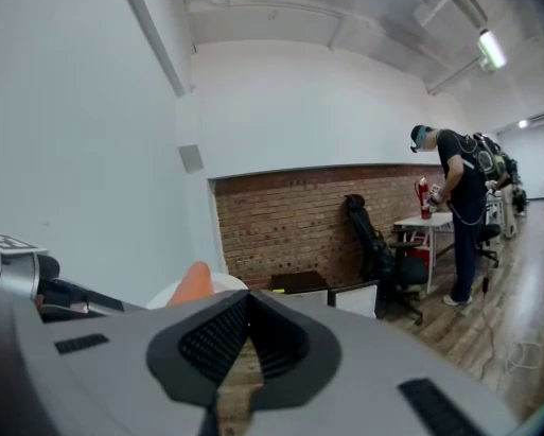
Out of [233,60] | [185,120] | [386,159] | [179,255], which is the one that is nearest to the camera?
[179,255]

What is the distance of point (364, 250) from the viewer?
53.28 inches

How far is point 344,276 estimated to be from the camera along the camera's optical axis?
1.634 m

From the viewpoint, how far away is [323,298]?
1129 millimetres

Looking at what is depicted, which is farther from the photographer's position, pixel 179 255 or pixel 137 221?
pixel 179 255

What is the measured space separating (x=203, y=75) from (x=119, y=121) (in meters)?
1.315

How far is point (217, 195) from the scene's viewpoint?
4.629 ft

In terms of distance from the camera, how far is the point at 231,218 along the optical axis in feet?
4.705

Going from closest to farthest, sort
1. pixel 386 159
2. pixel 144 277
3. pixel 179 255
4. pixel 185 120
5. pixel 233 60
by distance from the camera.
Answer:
pixel 144 277 → pixel 179 255 → pixel 185 120 → pixel 233 60 → pixel 386 159

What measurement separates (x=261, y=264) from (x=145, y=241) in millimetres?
1064

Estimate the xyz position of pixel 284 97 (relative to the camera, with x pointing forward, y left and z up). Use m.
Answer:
(1.319, -0.150, 1.157)

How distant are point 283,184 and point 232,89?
3.436 ft

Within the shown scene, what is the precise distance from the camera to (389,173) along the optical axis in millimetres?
1750

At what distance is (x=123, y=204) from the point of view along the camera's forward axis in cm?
45.3

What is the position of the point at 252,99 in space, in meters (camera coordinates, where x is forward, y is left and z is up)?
(1.268, 0.154, 1.104)

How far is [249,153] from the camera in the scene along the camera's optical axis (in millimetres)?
1292

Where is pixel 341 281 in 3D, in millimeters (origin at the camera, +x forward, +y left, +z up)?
(1631, -755, -680)

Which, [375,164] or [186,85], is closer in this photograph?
[186,85]

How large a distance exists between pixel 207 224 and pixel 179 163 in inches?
20.37

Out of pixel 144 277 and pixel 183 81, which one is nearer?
pixel 144 277

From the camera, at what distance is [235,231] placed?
4.728 ft

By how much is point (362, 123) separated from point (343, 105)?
28.3cm

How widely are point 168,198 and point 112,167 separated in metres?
0.447
